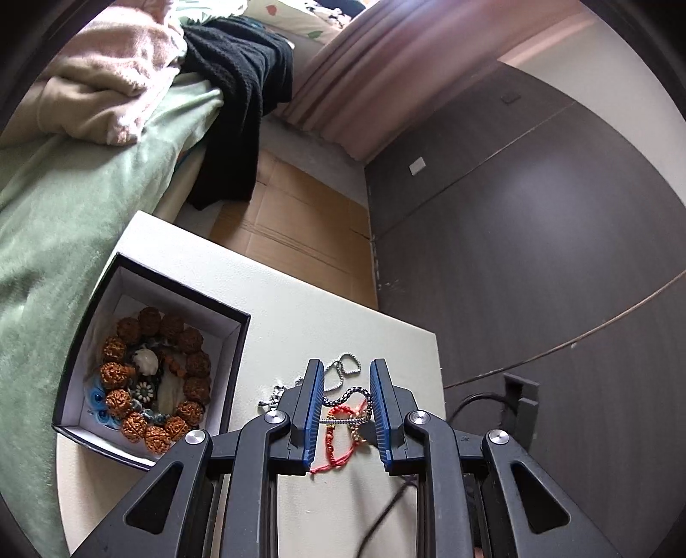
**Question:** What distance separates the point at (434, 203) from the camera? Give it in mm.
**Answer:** Depth: 988 millimetres.

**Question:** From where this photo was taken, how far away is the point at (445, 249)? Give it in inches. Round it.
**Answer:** Around 35 inches.

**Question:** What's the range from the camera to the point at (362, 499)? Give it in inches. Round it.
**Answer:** That's 8 inches.

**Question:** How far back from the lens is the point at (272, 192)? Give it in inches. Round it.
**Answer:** Estimated at 38 inches.

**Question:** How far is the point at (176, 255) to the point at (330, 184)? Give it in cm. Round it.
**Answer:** Close to 117 centimetres.

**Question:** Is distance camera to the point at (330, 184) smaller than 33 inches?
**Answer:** No.

